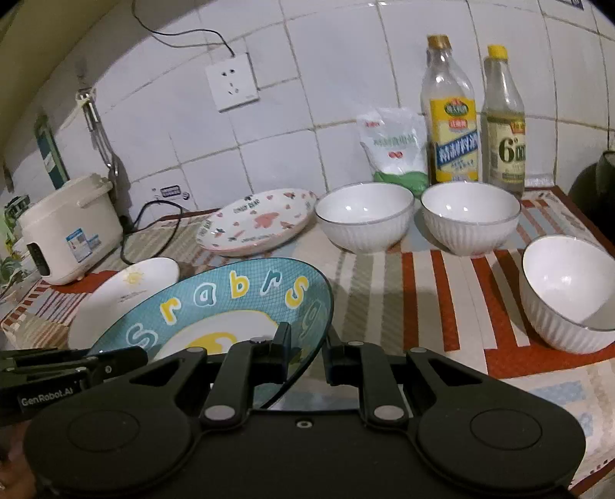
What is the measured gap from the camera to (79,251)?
19.58 inches

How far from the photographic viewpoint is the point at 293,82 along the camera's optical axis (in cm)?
41.1

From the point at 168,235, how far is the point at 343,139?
0.407m

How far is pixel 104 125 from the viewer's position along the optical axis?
0.529 m

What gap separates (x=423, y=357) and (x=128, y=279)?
1.508 ft

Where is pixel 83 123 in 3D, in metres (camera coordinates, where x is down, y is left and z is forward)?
(-0.388, 0.596, 0.532)

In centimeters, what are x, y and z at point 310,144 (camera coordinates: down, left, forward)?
(-21.6, -1.3, 47.6)

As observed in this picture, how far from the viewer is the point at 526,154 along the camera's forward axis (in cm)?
36.3

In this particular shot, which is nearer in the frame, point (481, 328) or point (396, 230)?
point (481, 328)

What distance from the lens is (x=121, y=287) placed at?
40.0 centimetres

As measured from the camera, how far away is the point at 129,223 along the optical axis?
0.697 meters

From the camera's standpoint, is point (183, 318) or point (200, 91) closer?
point (183, 318)

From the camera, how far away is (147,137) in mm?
531

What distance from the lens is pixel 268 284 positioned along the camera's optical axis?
8.66 inches

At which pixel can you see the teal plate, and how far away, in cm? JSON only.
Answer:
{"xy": [231, 292], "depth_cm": 23.4}

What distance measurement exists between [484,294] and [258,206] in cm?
40.3

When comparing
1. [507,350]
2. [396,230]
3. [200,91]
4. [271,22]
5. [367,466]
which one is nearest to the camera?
[367,466]

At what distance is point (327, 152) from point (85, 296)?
1.777 feet
